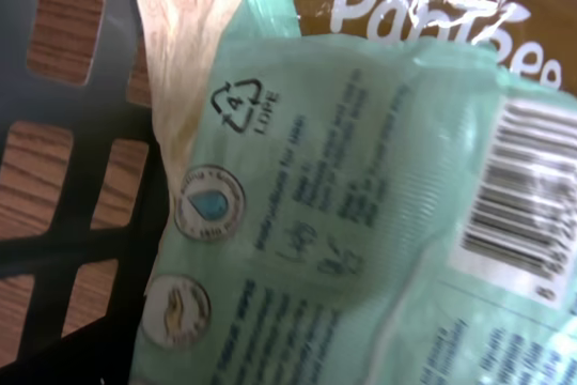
Suppose the image is cut down the middle and the two halves trade places. Would the teal packet at (421, 203) then sit in the left-hand half? yes
If the teal packet at (421, 203) must leave the photo by the nearest side, which way does it travel, left or right? right
